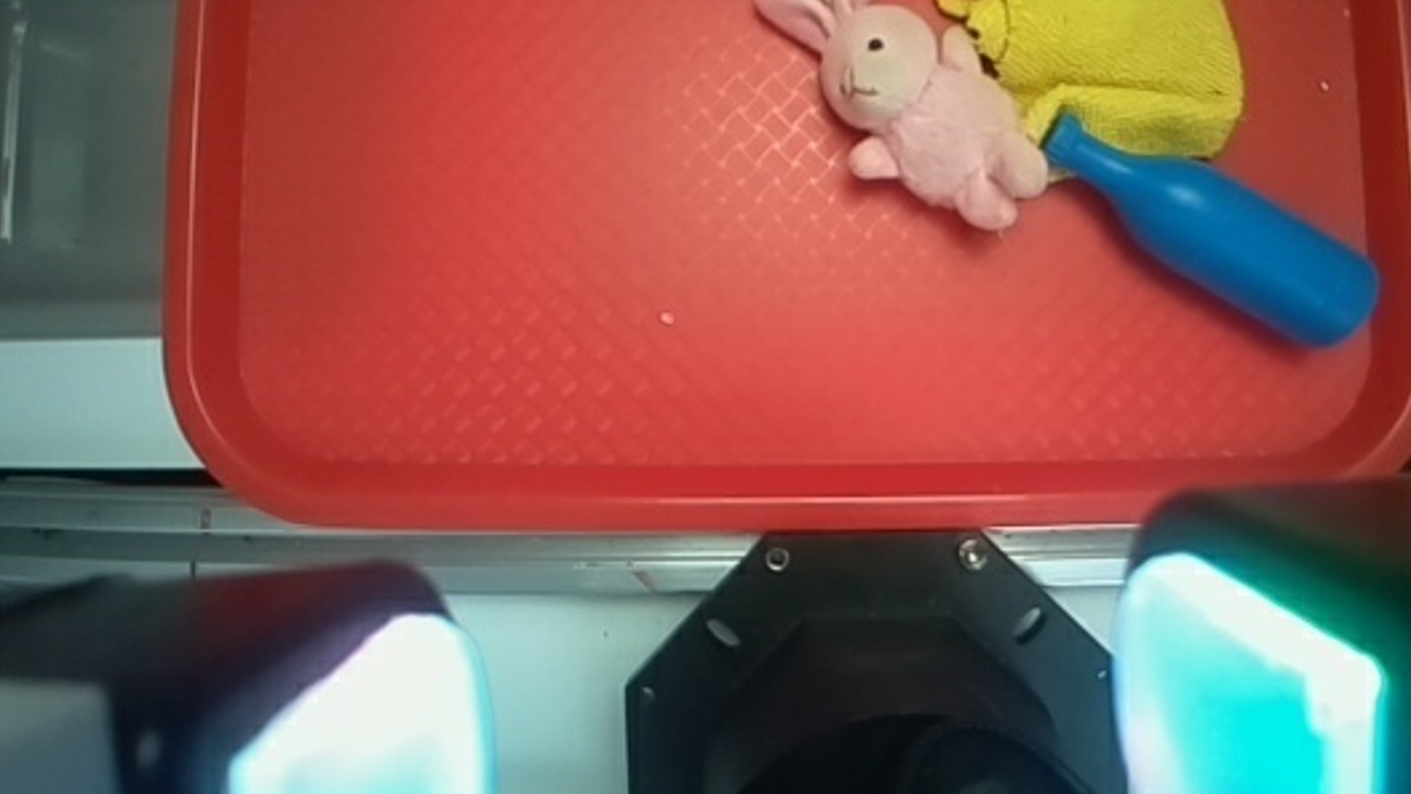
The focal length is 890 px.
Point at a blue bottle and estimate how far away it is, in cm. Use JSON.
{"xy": [1222, 231], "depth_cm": 26.4}
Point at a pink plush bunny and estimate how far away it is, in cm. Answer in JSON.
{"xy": [901, 89], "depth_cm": 25.4}
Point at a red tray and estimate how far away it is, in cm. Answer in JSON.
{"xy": [533, 348], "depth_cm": 28.5}
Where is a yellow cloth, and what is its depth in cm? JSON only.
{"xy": [1121, 17], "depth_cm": 26.9}
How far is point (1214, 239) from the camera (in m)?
0.264
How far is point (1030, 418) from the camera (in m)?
0.288
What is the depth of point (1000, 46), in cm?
26.4
